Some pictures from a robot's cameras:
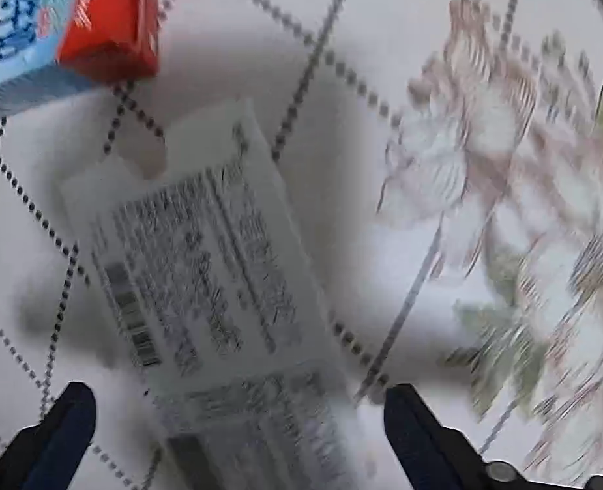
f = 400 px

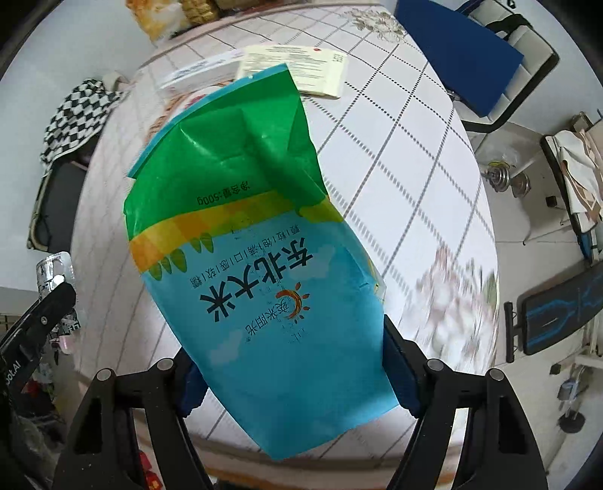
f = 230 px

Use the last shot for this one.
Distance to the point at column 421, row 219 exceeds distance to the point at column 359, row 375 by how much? 8.8 centimeters
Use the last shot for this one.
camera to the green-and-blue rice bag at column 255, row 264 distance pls 7.5 centimeters
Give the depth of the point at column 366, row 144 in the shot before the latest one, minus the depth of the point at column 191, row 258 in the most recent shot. 3.4 centimeters
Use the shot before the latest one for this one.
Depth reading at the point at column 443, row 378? 10.9 centimeters
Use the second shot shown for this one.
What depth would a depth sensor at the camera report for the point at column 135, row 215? 6.1 centimeters
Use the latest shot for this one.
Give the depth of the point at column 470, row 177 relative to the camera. 17.3 centimeters
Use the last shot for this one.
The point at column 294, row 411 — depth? 8.3 centimeters
